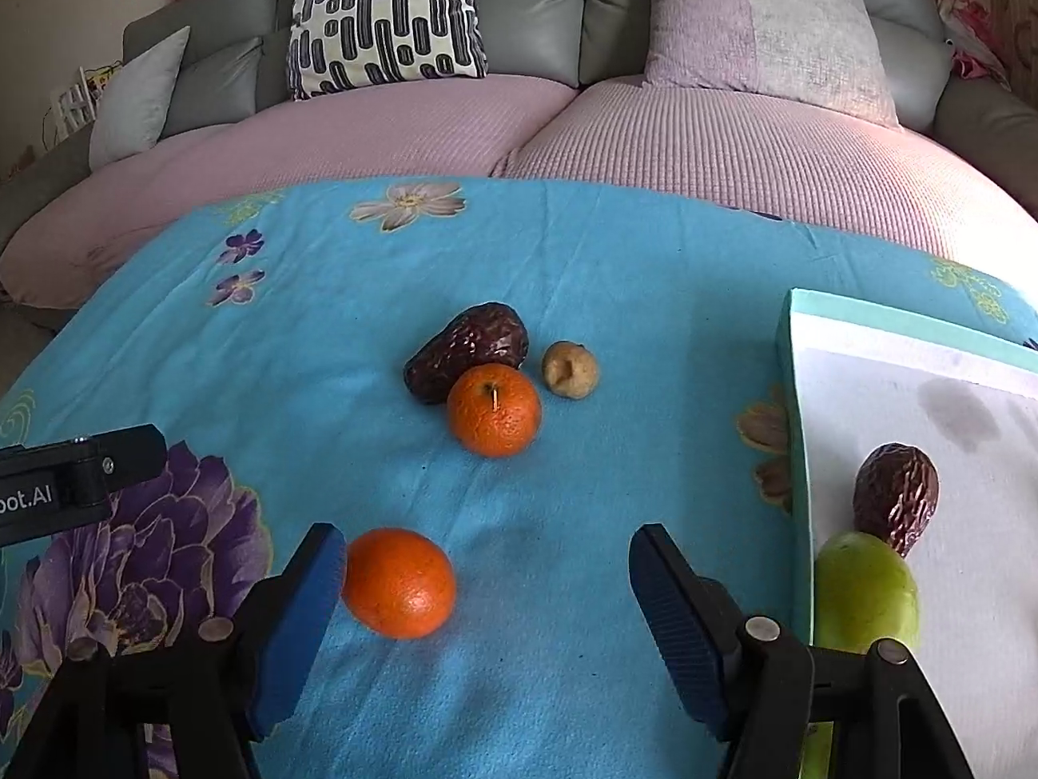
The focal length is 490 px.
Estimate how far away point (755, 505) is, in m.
0.157
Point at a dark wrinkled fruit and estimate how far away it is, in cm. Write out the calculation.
Location: (487, 332)
Endpoints: (404, 379), (523, 324)
Apparent size = sqrt((523 - 404)^2 + (379 - 324)^2) = 131 px
Real size: about 5.6 cm
Depth = focal length * real size / apparent size = 490 * 5.6 / 131 = 20.9 cm
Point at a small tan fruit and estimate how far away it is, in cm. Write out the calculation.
Location: (572, 375)
Endpoints: (542, 362), (598, 378)
Apparent size = sqrt((598 - 542)^2 + (378 - 362)^2) = 58 px
Real size: about 2.4 cm
Depth = focal length * real size / apparent size = 490 * 2.4 / 58 = 20.3 cm
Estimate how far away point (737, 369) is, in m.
0.203
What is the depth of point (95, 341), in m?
0.284
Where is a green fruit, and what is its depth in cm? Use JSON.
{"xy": [865, 588], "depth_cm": 9.7}
